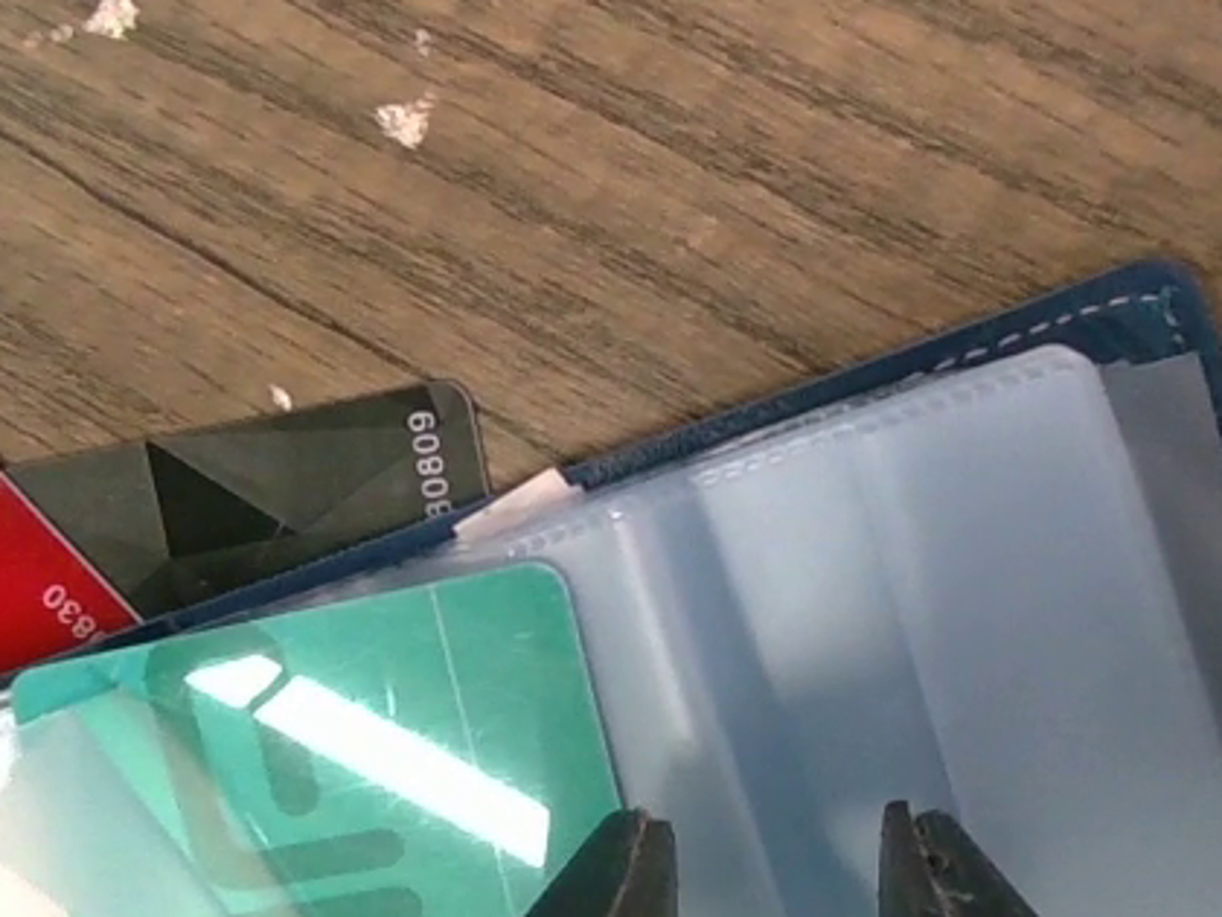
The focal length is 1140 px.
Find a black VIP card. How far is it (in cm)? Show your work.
Location: (184, 516)
Endpoints: (238, 424), (268, 575)
Span in pixels = √((268 − 238)² + (575 − 424)²) = 154 px
True span ≈ 1.6 cm
Depth = focal length × true span / span in pixels = 1140 × 1.6 / 154 = 11.8 cm
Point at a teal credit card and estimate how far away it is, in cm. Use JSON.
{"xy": [292, 822], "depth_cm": 10.2}
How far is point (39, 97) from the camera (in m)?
0.116
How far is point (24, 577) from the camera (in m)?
0.118
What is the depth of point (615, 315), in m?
0.111
